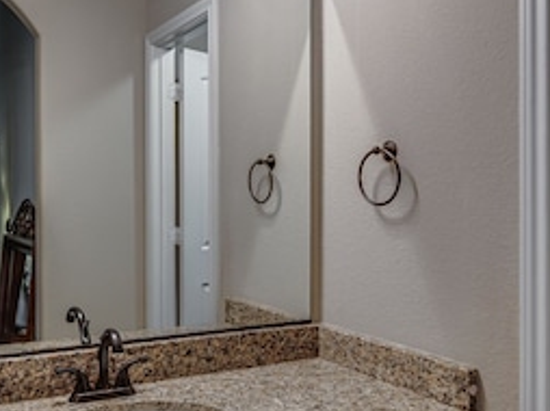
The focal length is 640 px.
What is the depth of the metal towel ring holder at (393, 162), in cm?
165.2
